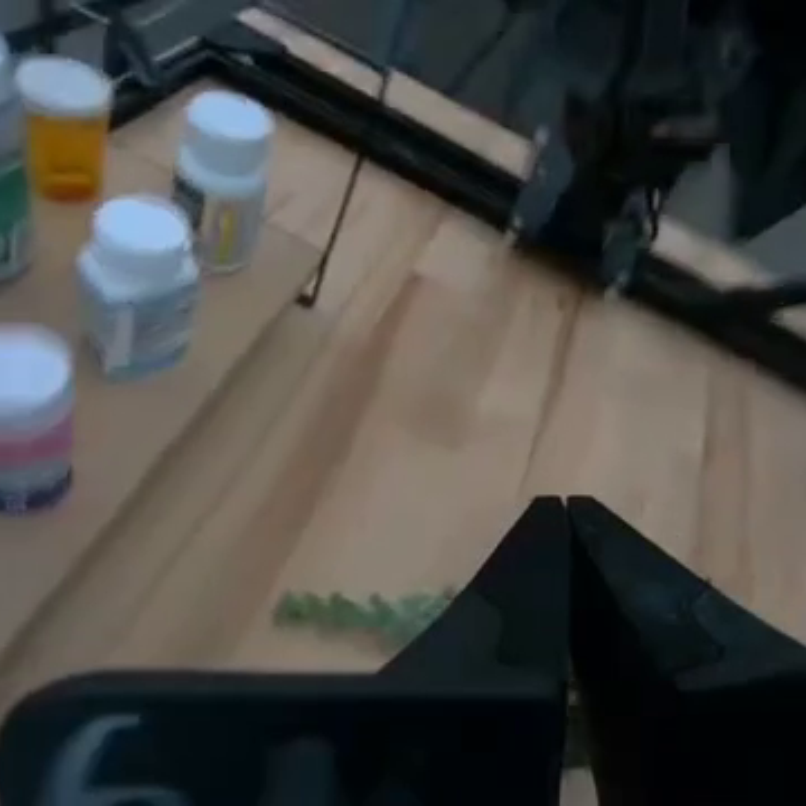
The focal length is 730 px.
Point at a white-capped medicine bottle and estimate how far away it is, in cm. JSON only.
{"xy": [135, 256], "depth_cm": 32.1}
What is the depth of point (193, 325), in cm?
41.1
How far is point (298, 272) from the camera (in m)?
0.471
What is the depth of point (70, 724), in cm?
3.3
